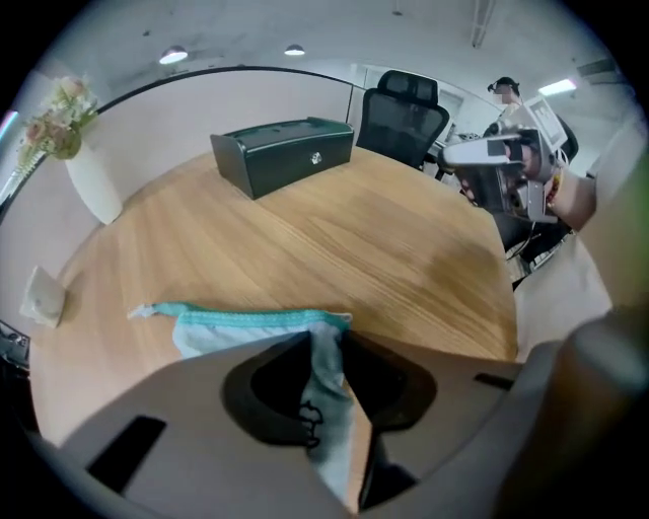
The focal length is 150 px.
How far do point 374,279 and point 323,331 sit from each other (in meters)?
0.071

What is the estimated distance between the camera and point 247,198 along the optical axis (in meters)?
0.205

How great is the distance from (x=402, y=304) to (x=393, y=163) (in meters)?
0.393

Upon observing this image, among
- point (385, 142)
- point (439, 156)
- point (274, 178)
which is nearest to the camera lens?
point (439, 156)

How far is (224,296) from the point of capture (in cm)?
12.0

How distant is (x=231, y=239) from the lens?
0.158 metres

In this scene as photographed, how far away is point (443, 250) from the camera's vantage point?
17.7cm

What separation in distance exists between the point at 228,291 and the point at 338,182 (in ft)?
0.759

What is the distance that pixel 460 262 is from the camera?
0.168m

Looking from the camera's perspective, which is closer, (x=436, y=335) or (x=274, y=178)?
(x=436, y=335)

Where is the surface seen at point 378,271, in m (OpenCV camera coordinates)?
(0.054, 0.014, 0.149)

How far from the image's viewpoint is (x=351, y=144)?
28.1cm

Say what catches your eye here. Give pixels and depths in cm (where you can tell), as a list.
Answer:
- black office chair (406, 114)
- pouch (238, 327): 10.6 cm

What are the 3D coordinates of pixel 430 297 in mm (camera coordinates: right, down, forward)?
(107, 41, 135)

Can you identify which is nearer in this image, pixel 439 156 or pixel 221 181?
pixel 439 156

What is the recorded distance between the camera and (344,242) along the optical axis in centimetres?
16.8

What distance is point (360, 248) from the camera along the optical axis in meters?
0.164

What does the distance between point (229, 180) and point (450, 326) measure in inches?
14.61
